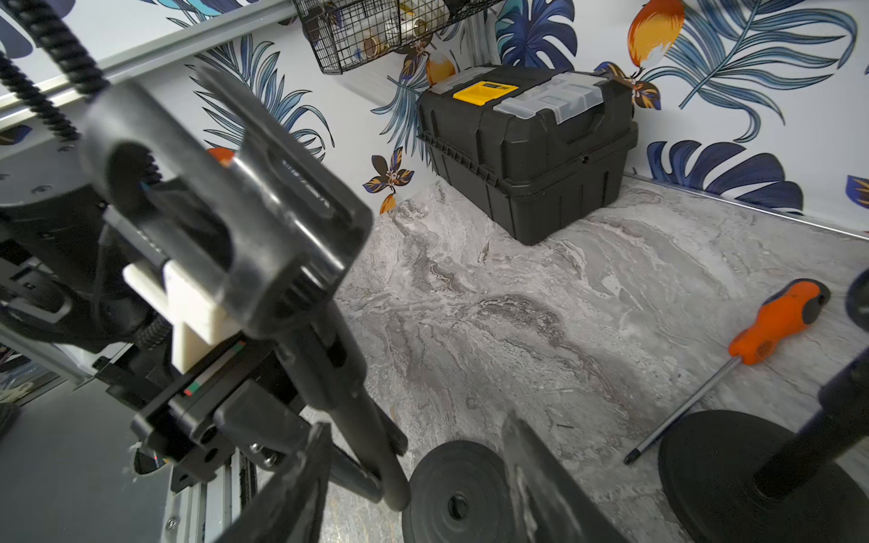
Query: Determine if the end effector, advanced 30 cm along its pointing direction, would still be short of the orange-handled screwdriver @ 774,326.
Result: no
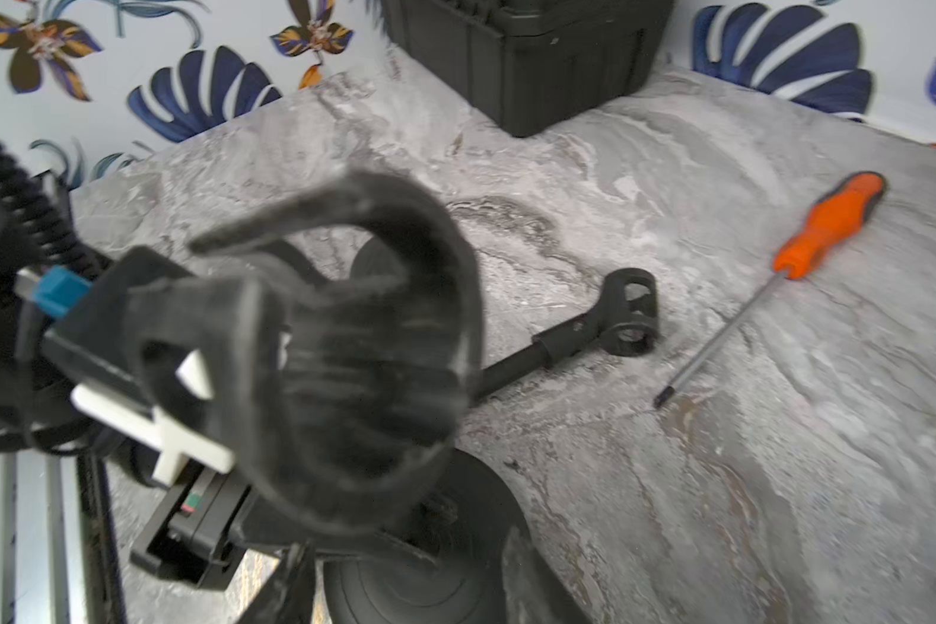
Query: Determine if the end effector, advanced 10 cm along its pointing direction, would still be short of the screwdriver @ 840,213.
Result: yes
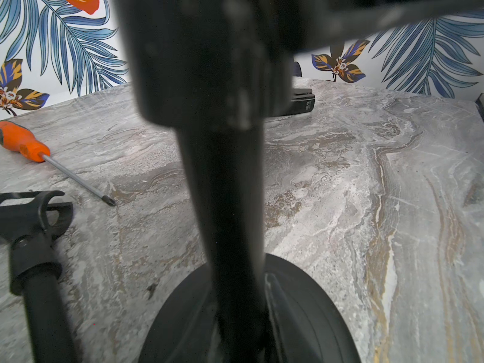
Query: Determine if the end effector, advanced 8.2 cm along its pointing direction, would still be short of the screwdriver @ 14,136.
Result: yes
